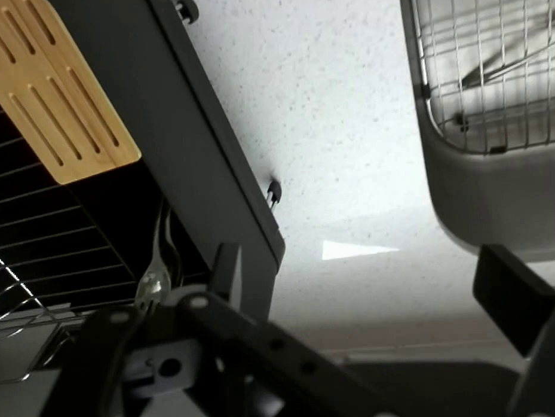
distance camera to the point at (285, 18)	375 mm
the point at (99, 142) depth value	243 mm
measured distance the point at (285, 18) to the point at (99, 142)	211 mm
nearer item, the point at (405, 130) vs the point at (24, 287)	The point at (405, 130)
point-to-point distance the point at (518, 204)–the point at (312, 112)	327 mm
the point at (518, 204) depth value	568 mm
